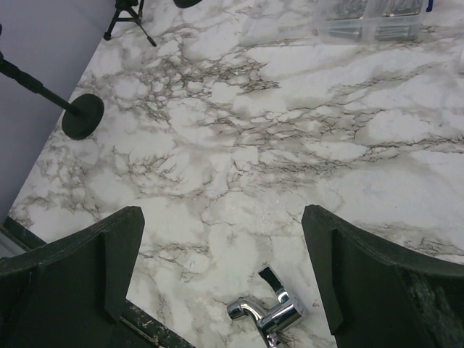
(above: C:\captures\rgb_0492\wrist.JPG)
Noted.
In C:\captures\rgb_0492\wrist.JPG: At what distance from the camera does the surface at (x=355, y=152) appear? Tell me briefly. The depth at the surface at (x=355, y=152) is 34.8 cm.
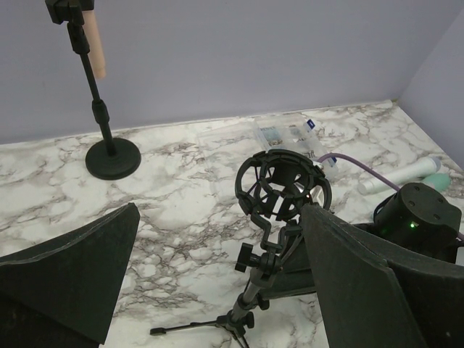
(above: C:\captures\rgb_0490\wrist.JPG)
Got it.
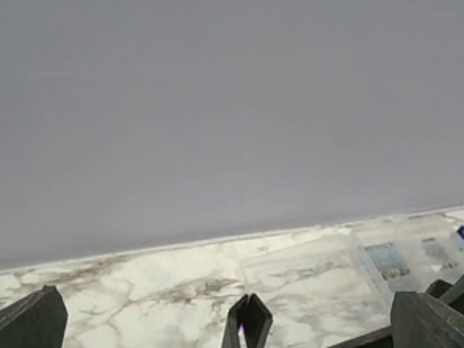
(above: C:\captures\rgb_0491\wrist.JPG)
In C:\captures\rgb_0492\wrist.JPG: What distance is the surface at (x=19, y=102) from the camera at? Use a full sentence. In camera coordinates, the surface at (x=19, y=102) has a depth of 65.4 cm.
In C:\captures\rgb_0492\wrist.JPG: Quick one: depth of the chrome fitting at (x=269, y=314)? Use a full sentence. From the lens, the chrome fitting at (x=269, y=314) is about 30.5 cm away.
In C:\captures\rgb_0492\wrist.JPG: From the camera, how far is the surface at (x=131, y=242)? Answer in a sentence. The distance from the camera to the surface at (x=131, y=242) comes out to 13.2 cm.
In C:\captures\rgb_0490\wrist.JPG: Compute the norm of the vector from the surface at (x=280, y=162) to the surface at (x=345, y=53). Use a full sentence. The direct distance between the surface at (x=280, y=162) and the surface at (x=345, y=53) works out to 55.9 cm.
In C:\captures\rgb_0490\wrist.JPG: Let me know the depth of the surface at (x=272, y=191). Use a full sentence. The z-distance from the camera to the surface at (x=272, y=191) is 26.8 cm.
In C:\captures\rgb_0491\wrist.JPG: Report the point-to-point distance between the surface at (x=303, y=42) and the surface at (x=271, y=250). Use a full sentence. The straight-line distance between the surface at (x=303, y=42) and the surface at (x=271, y=250) is 26.0 cm.
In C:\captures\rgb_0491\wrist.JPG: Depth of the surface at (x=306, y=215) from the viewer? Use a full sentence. In camera coordinates, the surface at (x=306, y=215) has a depth of 81.5 cm.
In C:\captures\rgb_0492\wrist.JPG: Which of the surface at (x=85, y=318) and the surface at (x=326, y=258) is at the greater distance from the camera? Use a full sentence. Comparing the surface at (x=85, y=318) with the surface at (x=326, y=258), the object at greater depth is the surface at (x=326, y=258).
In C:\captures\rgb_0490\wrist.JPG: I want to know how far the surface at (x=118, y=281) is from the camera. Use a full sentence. The range from the camera to the surface at (x=118, y=281) is 12.4 cm.
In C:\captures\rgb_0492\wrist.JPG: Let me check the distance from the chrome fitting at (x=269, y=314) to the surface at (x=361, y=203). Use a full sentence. As the crow flies, the chrome fitting at (x=269, y=314) to the surface at (x=361, y=203) is 16.0 cm.
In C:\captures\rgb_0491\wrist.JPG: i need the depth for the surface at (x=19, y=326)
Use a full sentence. Along the camera's viewing axis, the surface at (x=19, y=326) is 12.3 cm out.
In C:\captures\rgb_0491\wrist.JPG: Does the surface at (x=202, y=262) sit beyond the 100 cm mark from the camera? nope
